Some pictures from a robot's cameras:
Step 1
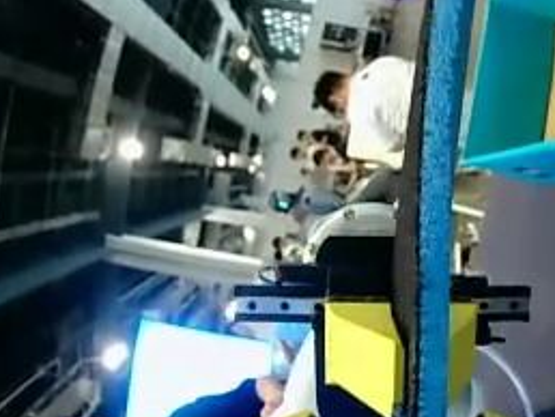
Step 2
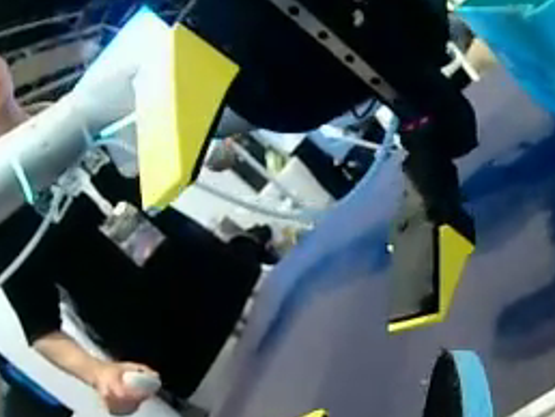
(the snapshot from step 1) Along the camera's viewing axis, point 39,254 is 5.61 meters out.
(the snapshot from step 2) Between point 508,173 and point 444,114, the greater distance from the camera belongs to point 508,173.
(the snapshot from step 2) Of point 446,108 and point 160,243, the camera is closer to point 446,108.
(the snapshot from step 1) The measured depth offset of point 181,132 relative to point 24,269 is 2.49 meters.
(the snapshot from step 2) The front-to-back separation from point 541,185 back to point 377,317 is 0.09 meters.
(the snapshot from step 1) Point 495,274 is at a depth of 0.76 meters.
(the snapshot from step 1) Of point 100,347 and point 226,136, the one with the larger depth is point 226,136.
